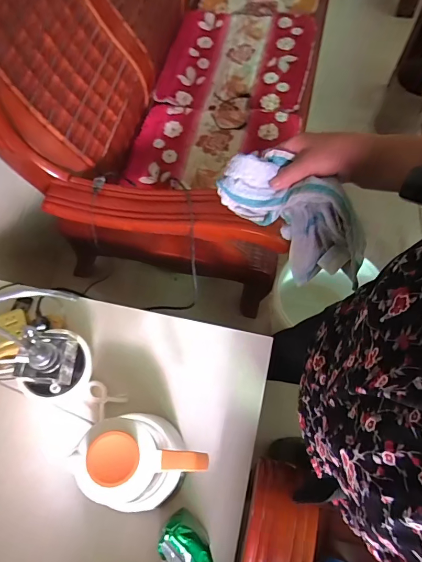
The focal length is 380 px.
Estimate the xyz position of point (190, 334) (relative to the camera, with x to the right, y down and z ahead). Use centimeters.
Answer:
(-4.5, 12.0, 83.6)

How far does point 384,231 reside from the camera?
4.685 ft

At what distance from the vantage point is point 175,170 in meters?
1.25

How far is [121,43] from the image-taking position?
119.7 centimetres

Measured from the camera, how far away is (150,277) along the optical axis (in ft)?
4.68

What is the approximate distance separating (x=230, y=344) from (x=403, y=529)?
608mm

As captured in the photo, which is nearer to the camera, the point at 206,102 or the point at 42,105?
the point at 42,105

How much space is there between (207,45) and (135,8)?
0.35 meters

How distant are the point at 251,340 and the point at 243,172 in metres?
0.44

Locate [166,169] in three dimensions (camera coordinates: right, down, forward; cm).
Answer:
(-14.1, -35.1, 125.3)

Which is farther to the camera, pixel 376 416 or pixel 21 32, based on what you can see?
pixel 21 32

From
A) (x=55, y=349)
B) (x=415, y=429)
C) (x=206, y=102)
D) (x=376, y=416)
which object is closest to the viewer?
(x=415, y=429)

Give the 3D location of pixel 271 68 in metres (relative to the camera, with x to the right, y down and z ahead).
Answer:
(0.212, -0.731, 1.387)

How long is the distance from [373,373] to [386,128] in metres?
1.59

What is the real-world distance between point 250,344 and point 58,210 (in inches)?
22.55

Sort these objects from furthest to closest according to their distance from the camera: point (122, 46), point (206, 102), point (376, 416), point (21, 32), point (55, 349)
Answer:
point (206, 102) > point (122, 46) > point (21, 32) > point (55, 349) > point (376, 416)

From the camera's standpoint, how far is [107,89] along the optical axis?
44.75 inches

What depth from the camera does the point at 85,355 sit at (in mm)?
787

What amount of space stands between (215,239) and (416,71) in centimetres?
123.5

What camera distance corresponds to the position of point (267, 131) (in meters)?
1.27

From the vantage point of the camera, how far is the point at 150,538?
681mm

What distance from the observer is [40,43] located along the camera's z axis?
95.5 cm

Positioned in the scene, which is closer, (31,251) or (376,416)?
(376,416)
